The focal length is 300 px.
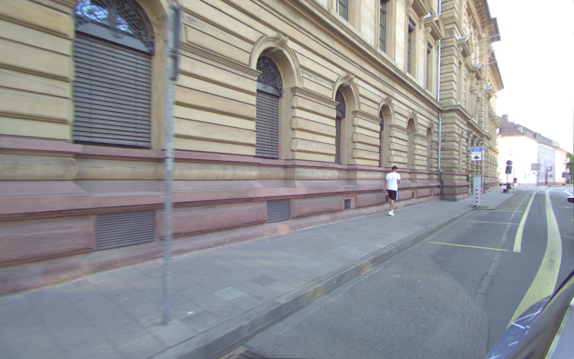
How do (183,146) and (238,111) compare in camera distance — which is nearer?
(183,146)

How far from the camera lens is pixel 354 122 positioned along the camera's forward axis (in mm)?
10314

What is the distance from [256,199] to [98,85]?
3486mm

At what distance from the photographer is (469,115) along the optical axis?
2101 centimetres

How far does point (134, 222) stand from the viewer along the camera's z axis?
4.51 meters

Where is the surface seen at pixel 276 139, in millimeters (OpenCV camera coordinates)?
(-185, -926, 7774)

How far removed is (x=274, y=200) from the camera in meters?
6.94

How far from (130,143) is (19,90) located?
1.59 metres

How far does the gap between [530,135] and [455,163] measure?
6906 centimetres

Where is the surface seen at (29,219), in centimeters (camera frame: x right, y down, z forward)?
(-306, 51, 358)

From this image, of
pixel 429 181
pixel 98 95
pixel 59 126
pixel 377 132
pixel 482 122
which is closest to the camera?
pixel 59 126

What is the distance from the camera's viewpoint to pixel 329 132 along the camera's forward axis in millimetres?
8809

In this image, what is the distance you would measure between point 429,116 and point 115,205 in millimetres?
17248

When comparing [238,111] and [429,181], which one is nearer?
[238,111]

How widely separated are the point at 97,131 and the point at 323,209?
5646mm

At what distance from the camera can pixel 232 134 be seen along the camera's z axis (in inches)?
237

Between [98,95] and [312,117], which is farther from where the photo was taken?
[312,117]

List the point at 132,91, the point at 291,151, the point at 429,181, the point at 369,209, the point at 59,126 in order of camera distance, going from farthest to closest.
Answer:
the point at 429,181 > the point at 369,209 > the point at 291,151 > the point at 132,91 > the point at 59,126

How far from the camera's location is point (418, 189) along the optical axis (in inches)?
598

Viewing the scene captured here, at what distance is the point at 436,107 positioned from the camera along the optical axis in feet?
59.7

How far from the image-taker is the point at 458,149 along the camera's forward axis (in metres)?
18.9

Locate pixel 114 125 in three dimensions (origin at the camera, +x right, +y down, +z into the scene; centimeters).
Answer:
(-272, -78, 479)

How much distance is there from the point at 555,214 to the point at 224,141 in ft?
46.4
